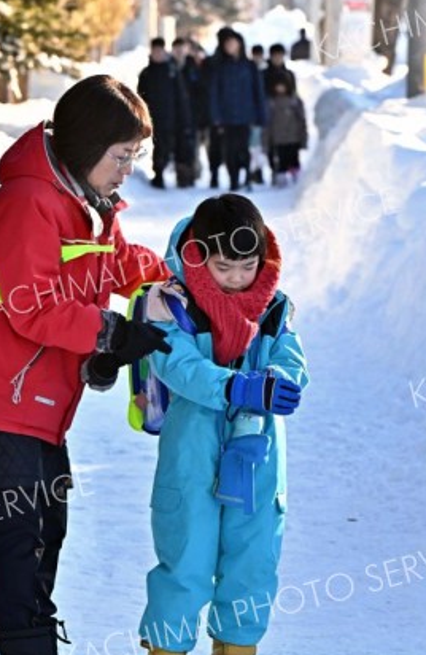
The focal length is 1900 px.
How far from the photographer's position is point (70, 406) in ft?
15.1

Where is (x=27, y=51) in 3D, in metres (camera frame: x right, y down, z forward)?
(-1.63, -2.43, 16.63)

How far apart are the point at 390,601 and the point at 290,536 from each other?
0.89 m

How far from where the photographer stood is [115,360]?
177 inches

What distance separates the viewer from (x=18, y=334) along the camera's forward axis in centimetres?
444

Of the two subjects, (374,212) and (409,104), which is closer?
(374,212)

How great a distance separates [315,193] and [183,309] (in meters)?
11.2

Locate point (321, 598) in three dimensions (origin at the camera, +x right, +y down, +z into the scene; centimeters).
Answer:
(35, 86, 608)

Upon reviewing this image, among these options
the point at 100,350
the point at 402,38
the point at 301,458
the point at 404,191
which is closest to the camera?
the point at 100,350

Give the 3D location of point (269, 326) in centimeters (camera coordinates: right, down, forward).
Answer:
(14, 0, 474)

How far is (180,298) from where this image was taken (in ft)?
15.2

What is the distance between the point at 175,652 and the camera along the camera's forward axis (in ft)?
15.5

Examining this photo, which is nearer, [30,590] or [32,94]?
[30,590]

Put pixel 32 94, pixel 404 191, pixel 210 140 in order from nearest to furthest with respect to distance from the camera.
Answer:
pixel 404 191 → pixel 210 140 → pixel 32 94

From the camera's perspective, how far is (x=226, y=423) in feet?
15.5

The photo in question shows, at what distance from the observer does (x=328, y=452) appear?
321 inches

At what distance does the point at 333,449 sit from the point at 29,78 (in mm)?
27281

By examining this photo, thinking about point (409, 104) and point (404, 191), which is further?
point (409, 104)

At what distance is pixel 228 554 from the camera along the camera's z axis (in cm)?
474

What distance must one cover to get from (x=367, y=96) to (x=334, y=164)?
21.0 ft

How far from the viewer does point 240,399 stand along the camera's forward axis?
14.8 feet

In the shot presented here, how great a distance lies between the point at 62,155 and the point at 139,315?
0.45 m

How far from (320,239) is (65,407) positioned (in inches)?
342
